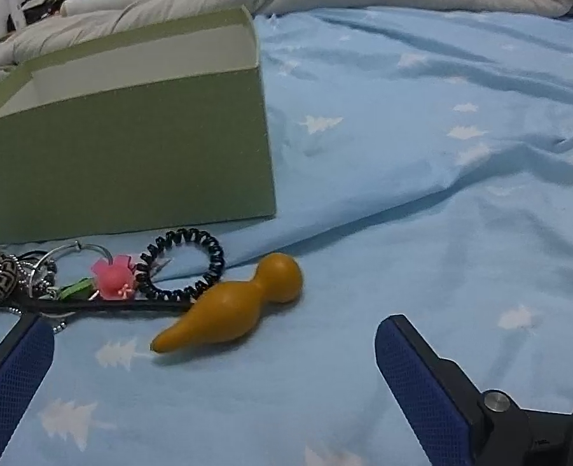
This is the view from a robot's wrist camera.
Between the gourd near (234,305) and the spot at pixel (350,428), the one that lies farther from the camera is the gourd near (234,305).
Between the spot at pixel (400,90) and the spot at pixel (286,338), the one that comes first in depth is the spot at pixel (286,338).
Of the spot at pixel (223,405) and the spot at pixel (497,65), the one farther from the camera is the spot at pixel (497,65).
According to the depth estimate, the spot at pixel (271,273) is 0.200 m from the camera.
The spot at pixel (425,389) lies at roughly 0.085 m from the camera.
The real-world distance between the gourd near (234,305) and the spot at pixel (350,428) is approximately 0.081 m.
